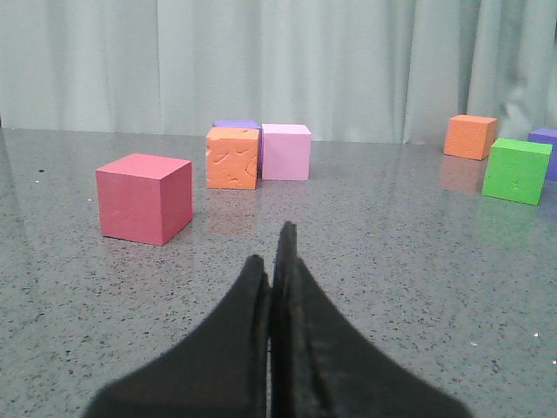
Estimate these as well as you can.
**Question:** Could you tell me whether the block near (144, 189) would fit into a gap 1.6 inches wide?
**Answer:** No

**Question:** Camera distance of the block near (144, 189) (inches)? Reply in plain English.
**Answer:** Somewhere near 13.9 inches.

